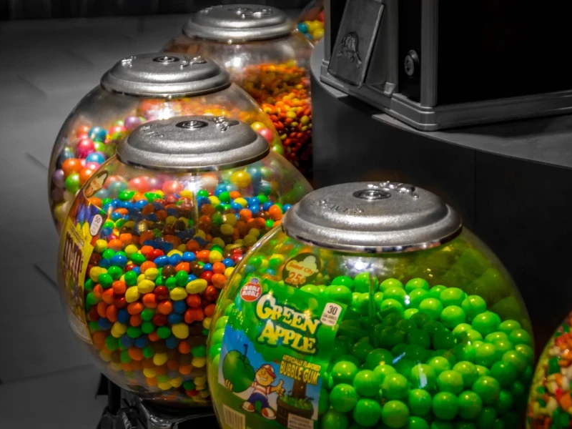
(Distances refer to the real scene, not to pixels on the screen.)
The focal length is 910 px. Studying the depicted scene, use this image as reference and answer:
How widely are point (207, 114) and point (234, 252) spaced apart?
423 mm

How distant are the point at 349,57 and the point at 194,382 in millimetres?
583

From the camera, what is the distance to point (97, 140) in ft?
5.60

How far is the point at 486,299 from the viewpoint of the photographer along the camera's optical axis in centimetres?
103

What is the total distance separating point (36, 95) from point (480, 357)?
3722mm

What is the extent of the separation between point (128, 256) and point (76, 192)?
46cm

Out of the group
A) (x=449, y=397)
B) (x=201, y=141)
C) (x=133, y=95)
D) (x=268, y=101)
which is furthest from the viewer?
(x=268, y=101)

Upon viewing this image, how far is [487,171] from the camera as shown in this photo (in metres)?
1.21

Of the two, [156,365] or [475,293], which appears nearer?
[475,293]

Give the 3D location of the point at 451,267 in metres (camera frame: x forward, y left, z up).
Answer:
(1.01, -0.18, -0.06)

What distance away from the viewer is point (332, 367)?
95cm

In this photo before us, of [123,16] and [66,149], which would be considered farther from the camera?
[123,16]

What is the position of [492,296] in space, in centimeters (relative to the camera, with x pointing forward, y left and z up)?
(103, -23, -9)

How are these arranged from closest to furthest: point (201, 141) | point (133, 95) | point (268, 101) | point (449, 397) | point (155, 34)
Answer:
point (449, 397)
point (201, 141)
point (133, 95)
point (268, 101)
point (155, 34)

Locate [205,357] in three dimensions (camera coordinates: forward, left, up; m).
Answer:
(1.28, 0.11, -0.20)

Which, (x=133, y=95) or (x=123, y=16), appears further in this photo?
(x=123, y=16)

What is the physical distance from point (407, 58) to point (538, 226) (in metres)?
0.37

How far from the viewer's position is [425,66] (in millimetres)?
1334

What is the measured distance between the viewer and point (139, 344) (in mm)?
1277

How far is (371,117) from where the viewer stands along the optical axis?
1.44 meters

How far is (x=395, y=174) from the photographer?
1404 mm

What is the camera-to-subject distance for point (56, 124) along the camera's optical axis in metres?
3.95

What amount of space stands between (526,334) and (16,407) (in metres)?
1.55
